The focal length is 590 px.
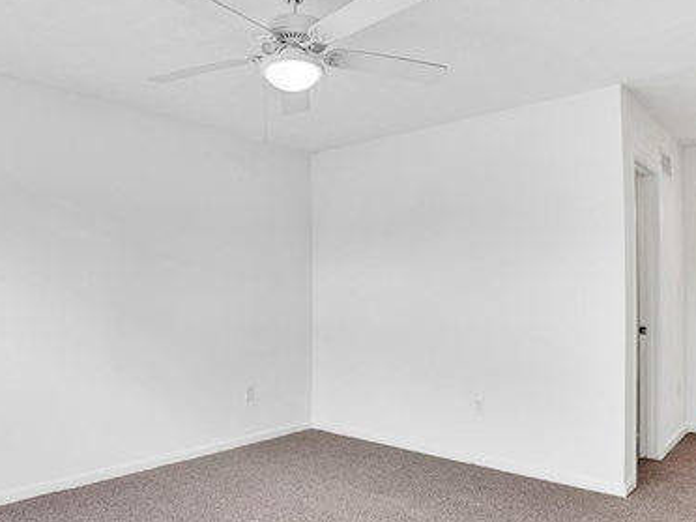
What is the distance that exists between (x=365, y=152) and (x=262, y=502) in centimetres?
291

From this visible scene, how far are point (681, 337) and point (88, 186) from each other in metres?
4.92

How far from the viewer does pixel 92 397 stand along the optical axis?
3567 mm

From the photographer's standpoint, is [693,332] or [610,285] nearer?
[610,285]

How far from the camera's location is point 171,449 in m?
4.01

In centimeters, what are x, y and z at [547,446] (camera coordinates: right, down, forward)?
(127, 121, 398)

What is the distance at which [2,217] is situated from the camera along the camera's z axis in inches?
125

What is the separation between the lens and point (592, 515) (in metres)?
3.34

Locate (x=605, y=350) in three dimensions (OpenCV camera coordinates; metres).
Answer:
(1.54, 0.55, 3.79)

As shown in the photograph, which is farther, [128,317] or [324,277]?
[324,277]

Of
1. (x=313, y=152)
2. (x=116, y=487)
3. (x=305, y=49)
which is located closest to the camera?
(x=305, y=49)

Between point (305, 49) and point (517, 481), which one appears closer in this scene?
point (305, 49)

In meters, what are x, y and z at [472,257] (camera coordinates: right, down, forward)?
(0.87, -0.02, 4.40)

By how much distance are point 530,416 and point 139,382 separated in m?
2.63

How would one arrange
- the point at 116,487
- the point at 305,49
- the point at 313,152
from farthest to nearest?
the point at 313,152
the point at 116,487
the point at 305,49

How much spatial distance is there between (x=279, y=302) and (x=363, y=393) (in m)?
1.04

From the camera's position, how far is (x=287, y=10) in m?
2.54

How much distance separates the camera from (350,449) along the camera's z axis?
4504 millimetres

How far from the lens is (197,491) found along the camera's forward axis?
3475mm

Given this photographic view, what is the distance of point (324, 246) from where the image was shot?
5.24 meters

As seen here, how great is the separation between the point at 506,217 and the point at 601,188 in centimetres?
63

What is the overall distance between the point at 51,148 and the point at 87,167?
0.81ft

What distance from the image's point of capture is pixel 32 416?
3268 mm
